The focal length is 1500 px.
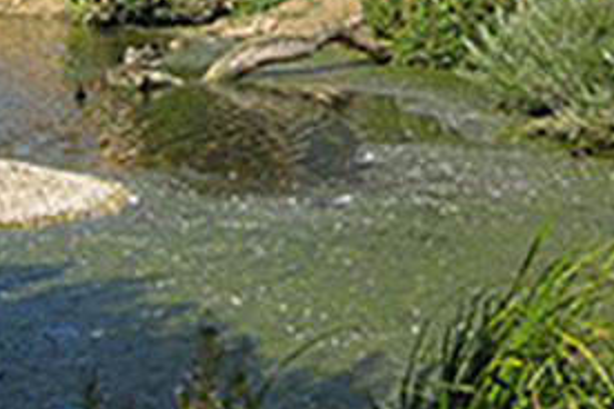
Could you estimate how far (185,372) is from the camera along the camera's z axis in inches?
260

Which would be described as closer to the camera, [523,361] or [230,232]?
[523,361]

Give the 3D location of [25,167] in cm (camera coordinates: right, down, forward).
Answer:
(-193, -26, 1055)

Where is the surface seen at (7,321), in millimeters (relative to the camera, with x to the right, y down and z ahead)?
(-1449, 564, 7523)

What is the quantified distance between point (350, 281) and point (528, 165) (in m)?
3.72

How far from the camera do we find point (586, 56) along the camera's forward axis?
488 inches

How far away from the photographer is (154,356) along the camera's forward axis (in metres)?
6.91

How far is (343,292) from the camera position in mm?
8020

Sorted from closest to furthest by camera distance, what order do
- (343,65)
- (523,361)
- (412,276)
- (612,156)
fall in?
(523,361) < (412,276) < (612,156) < (343,65)

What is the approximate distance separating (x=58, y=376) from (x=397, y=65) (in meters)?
11.6

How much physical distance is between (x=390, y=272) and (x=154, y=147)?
4615mm

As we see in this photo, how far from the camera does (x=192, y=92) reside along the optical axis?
16.0 meters

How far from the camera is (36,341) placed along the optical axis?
7198 mm

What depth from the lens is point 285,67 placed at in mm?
17963

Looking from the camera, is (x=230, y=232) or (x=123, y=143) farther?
(x=123, y=143)

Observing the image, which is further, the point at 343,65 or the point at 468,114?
the point at 343,65

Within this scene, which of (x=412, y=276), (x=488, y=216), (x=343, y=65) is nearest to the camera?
(x=412, y=276)

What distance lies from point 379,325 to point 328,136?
238 inches

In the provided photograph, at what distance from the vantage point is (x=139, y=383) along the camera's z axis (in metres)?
6.54

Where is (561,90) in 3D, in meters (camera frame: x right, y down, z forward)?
(2.17, -0.97, 12.65)

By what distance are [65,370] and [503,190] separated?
4.71 m

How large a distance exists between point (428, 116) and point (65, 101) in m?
3.75

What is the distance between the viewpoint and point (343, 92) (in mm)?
16086
